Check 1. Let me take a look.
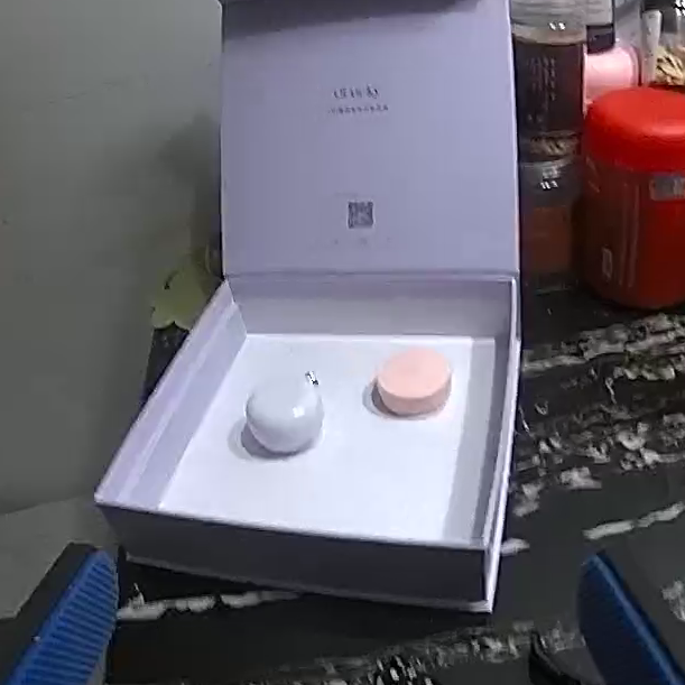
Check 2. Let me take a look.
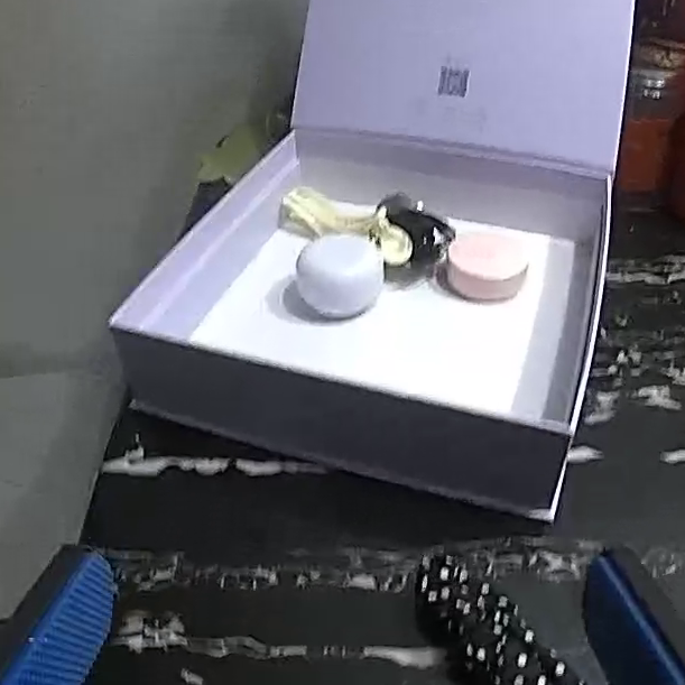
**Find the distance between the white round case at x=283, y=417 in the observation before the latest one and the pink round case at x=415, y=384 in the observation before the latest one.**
About 9.1 centimeters.

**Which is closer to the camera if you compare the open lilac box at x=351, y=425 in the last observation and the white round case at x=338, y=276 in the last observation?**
Going with the open lilac box.

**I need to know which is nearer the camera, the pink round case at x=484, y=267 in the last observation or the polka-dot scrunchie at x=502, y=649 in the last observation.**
Looks like the polka-dot scrunchie.

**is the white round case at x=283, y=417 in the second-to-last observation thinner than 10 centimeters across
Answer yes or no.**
yes

